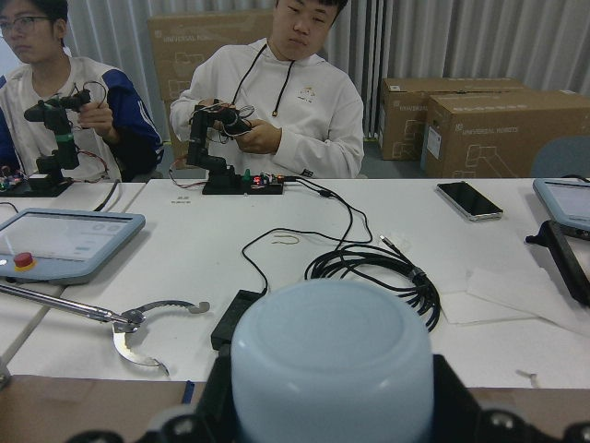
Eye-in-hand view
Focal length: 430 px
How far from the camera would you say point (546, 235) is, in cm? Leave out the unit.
81.0
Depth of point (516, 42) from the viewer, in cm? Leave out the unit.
294.8
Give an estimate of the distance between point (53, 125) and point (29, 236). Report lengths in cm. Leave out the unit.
31.8
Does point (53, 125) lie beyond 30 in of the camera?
Yes.
